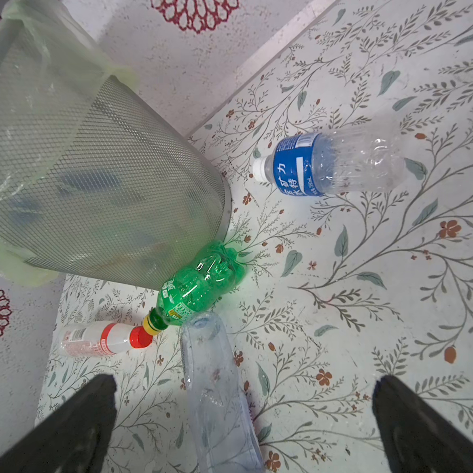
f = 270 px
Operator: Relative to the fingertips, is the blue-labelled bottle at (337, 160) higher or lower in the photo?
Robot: In the photo, the blue-labelled bottle at (337, 160) appears higher than the fingertips.
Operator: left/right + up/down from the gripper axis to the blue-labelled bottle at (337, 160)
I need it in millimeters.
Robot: Go 88 mm to the right and 32 mm up.
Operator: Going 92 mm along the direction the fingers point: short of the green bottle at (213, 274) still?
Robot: Yes
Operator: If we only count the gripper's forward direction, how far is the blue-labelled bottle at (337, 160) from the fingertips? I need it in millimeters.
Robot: Something like 210 mm.
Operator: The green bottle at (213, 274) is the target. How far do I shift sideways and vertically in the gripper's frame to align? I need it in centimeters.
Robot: Aligning the claw with the green bottle at (213, 274) in the tool frame takes 4.2 cm to the left and 9.4 cm down.
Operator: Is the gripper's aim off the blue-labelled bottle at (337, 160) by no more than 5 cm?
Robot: No
